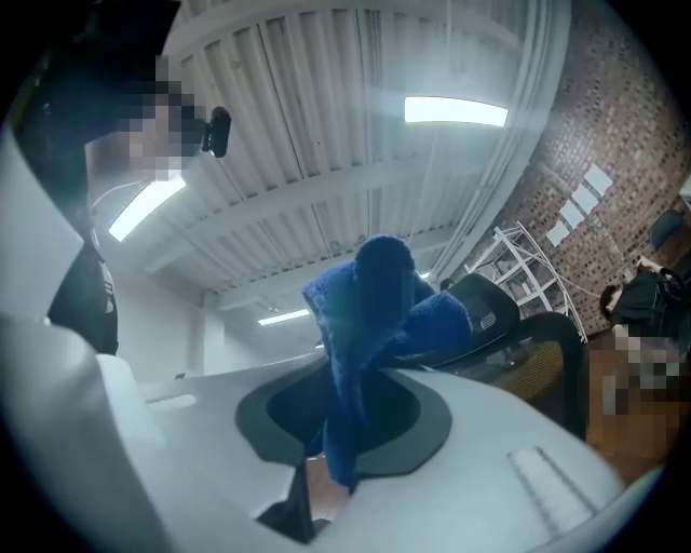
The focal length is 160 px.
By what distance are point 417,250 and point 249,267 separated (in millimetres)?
3076

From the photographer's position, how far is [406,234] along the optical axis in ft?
9.869

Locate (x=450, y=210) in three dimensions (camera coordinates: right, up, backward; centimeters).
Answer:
(194.1, 120.6, -263.3)

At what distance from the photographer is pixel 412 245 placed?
2.942 metres

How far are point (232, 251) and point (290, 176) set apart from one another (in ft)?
4.965

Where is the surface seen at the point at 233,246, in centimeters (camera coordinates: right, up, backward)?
(-171.7, 42.2, -217.2)

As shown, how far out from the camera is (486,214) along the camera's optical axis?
2219 millimetres

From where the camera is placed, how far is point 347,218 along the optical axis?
2339 mm

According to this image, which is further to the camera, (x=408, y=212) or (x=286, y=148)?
(x=408, y=212)

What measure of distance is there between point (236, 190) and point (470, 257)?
13.647 ft

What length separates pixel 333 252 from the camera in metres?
2.928

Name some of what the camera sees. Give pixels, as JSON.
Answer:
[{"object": "chair", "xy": [507, 323]}, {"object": "cloth", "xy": [367, 314]}]

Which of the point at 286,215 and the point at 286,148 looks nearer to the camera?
the point at 286,148

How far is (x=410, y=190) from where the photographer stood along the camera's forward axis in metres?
2.133

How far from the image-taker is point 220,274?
8.425ft

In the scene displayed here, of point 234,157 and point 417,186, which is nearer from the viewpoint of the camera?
point 234,157

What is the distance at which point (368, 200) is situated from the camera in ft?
7.023

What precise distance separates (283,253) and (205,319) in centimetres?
211.7
